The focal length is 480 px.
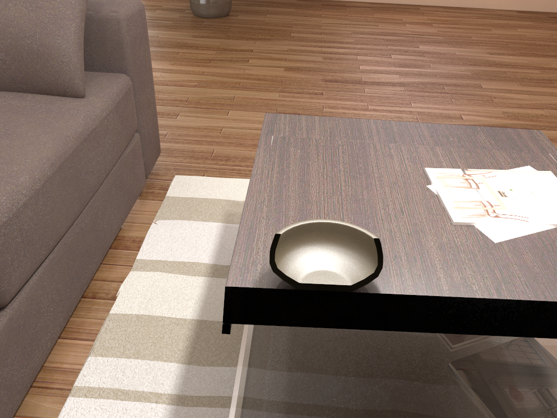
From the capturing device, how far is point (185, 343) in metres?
1.45

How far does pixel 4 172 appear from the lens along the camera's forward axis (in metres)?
1.18

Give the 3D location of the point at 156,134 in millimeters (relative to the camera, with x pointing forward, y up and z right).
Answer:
(2201, 341, -555)

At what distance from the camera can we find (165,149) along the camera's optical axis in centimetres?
248

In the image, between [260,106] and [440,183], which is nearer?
[440,183]

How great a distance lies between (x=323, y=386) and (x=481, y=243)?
1.48ft

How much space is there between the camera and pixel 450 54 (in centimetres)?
410

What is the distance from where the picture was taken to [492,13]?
5.52 metres

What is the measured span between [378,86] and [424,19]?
2295 millimetres

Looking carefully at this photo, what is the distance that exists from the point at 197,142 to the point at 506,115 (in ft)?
6.36

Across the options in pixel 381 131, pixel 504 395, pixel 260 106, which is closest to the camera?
pixel 504 395

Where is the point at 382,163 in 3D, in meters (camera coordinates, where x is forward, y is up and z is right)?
(1.27, 0.12, 0.28)

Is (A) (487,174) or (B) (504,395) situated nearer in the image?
(B) (504,395)

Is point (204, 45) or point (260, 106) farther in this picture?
point (204, 45)

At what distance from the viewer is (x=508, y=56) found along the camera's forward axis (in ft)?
13.5

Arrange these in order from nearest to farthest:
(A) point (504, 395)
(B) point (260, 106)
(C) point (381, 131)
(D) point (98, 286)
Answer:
(A) point (504, 395) < (C) point (381, 131) < (D) point (98, 286) < (B) point (260, 106)

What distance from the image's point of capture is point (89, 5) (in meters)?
1.79

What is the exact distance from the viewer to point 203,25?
15.1ft

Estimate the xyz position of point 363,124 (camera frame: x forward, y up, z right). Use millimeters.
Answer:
(1473, 257, 258)

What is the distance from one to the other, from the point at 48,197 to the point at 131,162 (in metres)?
0.65

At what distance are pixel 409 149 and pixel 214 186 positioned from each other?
108cm

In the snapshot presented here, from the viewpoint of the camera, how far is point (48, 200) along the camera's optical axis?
49.5 inches

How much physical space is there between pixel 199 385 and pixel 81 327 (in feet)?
1.44
